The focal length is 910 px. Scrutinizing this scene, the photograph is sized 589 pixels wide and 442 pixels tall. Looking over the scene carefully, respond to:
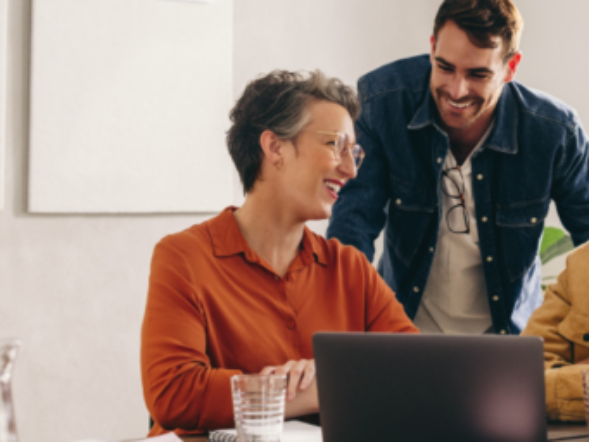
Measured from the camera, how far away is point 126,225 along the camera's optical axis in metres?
3.44

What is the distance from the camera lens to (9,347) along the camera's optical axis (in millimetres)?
724

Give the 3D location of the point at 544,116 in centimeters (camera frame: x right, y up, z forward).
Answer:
(67, 28, 239)

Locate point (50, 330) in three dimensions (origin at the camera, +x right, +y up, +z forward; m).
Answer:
(-0.86, -0.39, 3.36)

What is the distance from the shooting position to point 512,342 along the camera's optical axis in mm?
1056

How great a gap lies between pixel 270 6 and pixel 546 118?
5.11 ft

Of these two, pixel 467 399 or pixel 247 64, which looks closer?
pixel 467 399

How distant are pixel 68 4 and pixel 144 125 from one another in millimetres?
487

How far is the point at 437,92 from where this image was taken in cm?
224

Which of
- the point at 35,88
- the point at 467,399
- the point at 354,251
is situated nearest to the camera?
the point at 467,399

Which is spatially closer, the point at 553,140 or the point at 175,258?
the point at 175,258

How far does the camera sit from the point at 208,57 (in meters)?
3.47

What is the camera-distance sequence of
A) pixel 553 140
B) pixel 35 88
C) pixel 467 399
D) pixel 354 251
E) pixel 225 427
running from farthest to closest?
pixel 35 88 > pixel 553 140 > pixel 354 251 > pixel 225 427 > pixel 467 399

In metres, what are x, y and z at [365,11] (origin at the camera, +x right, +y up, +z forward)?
(0.29, 0.87, 3.77)

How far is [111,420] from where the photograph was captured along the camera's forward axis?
345 centimetres

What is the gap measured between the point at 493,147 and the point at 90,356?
1.77 m

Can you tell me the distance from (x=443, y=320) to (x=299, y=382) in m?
1.01

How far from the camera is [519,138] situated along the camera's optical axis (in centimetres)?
240

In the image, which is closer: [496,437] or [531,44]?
[496,437]

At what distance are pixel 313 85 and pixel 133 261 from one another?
5.69ft

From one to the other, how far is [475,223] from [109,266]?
1528 mm

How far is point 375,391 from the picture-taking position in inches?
43.9

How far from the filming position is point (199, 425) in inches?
61.9
